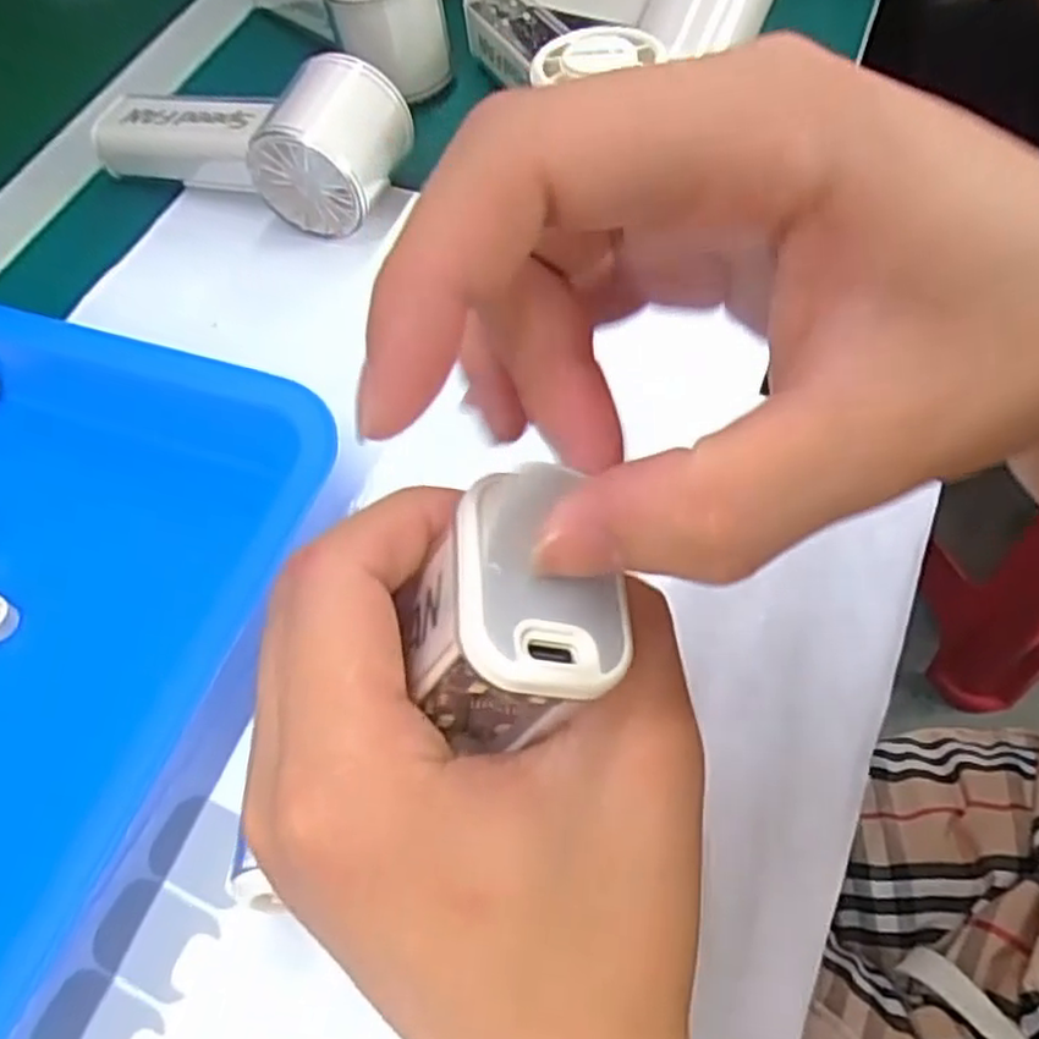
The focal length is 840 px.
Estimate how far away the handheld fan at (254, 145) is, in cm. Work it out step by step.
Edge pixels: (114, 104), (389, 185)
True size ≈ 13.1 cm
Apparent size = sqrt((389 - 114)^2 + (185 - 104)^2) = 287 px
Depth = focal length * true size / apparent size = 840 * 13.1 / 287 = 38.3 cm
